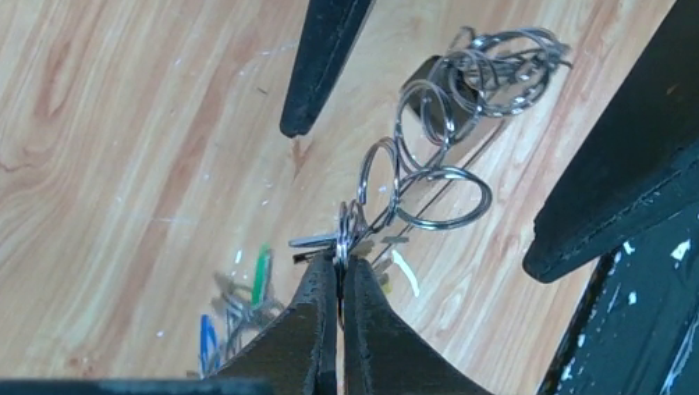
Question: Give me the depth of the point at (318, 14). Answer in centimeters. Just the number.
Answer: 10.0

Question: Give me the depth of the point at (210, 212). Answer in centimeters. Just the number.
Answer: 38.2

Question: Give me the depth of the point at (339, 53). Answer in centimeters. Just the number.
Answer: 10.6

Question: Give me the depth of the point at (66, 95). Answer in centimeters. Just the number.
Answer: 37.8

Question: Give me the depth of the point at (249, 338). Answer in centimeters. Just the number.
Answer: 38.4

